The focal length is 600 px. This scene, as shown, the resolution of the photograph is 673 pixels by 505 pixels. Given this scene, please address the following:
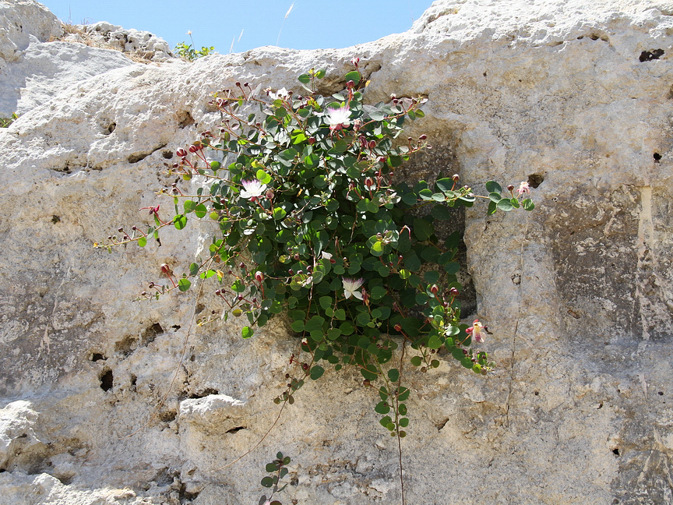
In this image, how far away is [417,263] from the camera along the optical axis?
6.59 ft

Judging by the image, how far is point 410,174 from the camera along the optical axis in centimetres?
235

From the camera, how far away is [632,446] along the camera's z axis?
6.40 feet

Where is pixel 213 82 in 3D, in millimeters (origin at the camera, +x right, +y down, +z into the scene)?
(-520, -719, 2562)

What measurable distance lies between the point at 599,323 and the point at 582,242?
0.29 metres

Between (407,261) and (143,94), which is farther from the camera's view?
(143,94)

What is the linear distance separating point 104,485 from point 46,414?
40 cm

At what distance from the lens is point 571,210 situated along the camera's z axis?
2.17 meters

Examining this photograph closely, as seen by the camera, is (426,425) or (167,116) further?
(167,116)

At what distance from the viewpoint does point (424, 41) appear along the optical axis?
2366mm

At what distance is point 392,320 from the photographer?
6.74ft

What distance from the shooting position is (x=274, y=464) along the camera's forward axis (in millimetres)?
2049

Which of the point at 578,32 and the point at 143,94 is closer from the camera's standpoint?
the point at 578,32

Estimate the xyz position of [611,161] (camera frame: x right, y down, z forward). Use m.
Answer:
(0.98, -0.32, 2.15)

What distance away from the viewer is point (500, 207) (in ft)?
6.31

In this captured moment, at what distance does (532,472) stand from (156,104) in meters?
2.12

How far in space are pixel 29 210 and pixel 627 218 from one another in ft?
7.97

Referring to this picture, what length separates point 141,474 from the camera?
2.23 meters

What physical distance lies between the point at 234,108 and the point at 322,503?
4.76 feet

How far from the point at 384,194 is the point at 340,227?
0.20m

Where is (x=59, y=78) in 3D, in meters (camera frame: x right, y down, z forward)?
(-2.17, -1.36, 4.72)
